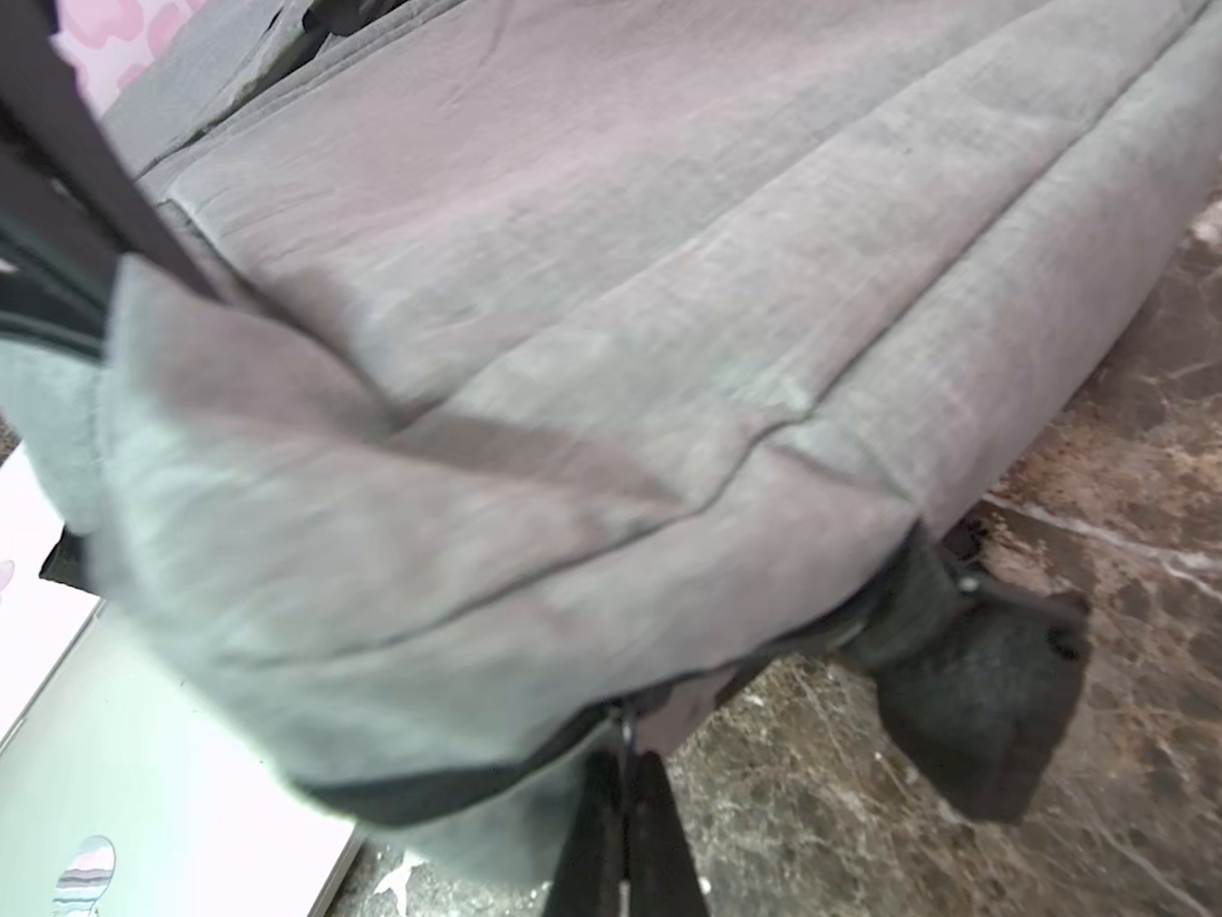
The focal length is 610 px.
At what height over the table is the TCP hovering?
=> The fingertips are 10.6 cm off the table.
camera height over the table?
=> The camera is 20.7 cm above the table.
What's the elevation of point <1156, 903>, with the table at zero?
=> Point <1156, 903> is 0.0 cm above the table.
